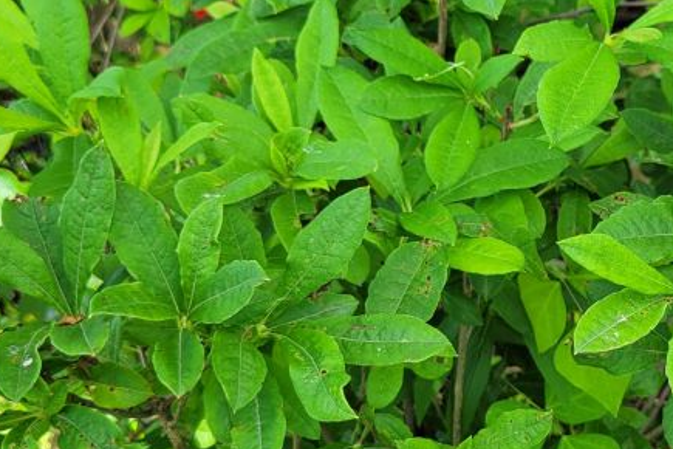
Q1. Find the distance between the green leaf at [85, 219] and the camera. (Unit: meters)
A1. About 0.695 meters

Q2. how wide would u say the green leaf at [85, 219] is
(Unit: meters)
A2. About 0.023 meters

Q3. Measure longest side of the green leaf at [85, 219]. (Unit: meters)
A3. About 0.070 meters

